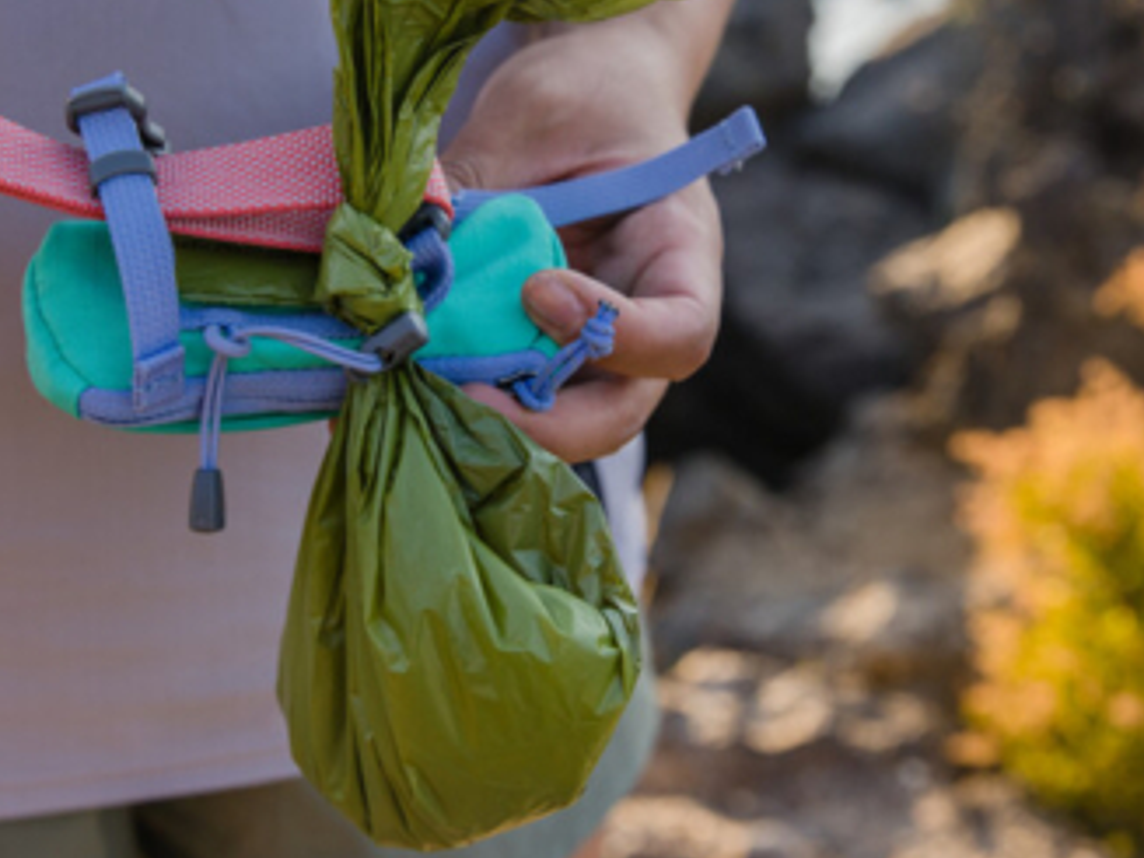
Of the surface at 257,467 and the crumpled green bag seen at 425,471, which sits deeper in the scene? The surface at 257,467.
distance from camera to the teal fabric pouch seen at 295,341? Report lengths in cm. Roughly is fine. 58 centimeters.
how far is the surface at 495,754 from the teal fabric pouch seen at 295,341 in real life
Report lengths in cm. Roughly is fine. 12 centimeters.
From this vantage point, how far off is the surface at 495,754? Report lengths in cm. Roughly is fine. 58 centimeters.
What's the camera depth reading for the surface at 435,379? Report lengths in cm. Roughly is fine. 60 centimeters.
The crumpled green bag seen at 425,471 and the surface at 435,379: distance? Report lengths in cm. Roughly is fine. 3 centimeters.
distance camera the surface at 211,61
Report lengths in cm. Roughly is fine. 65 centimeters.
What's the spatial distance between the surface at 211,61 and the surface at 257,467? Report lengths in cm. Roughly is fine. 13 centimeters.
